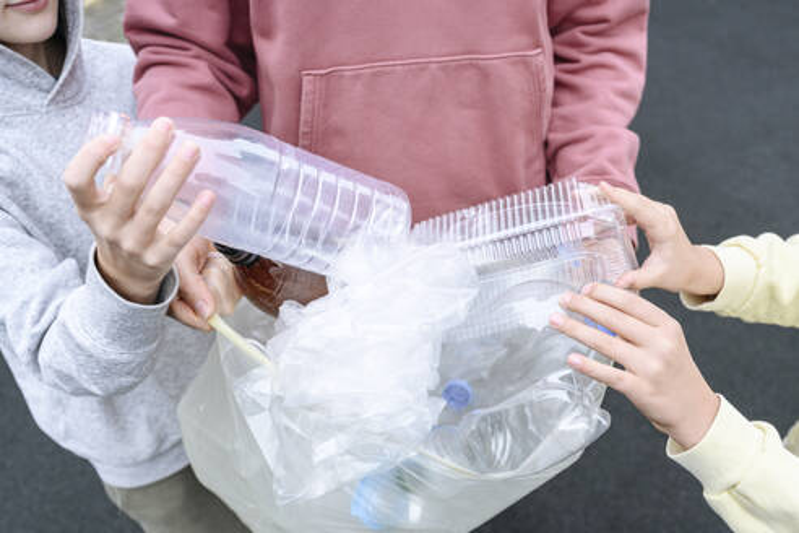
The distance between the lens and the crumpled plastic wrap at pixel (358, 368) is 82.9 cm.
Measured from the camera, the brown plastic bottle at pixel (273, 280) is 94.0 cm away.
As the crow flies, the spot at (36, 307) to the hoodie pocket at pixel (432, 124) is 41.8 cm.
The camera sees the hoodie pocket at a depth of 101.8 cm.
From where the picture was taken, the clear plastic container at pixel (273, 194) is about 93.0 cm away.
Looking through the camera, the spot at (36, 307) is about 90.5 cm away.
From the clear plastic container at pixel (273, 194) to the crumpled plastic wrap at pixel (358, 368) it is 19.9 cm.
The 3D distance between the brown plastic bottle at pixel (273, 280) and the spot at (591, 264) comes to 29.3 cm.
